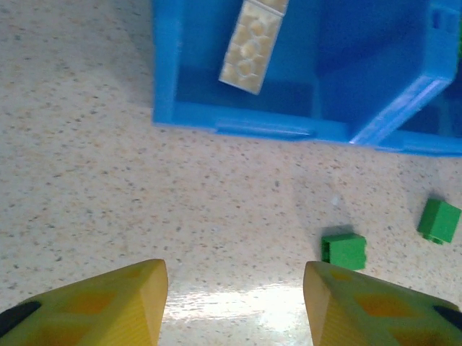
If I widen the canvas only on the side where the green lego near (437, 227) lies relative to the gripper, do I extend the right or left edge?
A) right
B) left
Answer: A
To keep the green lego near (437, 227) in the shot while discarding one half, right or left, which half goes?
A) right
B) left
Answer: B
